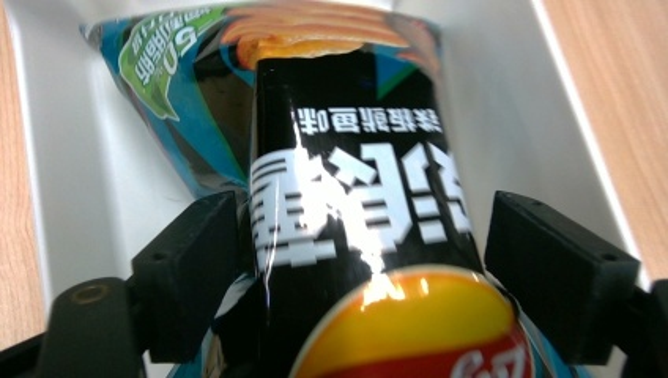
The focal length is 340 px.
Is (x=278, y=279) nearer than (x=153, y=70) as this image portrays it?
Yes

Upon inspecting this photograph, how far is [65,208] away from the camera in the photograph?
13.6cm

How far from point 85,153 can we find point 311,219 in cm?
13.8

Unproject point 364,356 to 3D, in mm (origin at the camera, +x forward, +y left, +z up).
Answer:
(61, -6, -30)

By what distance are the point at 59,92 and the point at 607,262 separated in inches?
7.76

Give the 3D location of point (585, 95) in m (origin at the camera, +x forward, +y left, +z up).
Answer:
(0.242, -0.181, 0.068)

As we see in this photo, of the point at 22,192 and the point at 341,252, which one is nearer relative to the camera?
the point at 341,252

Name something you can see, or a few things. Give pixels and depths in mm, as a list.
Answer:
- chip bag [355, 197]: 68 mm

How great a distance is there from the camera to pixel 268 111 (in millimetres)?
75

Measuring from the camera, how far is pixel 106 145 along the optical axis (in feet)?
0.53

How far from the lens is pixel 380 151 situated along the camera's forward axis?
73 millimetres

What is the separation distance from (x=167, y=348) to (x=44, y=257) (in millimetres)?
98

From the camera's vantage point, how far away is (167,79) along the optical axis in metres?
0.11

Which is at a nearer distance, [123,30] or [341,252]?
[341,252]

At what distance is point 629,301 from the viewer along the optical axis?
6.2cm

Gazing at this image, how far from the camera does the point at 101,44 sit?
126mm

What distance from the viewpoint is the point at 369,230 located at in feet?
0.22
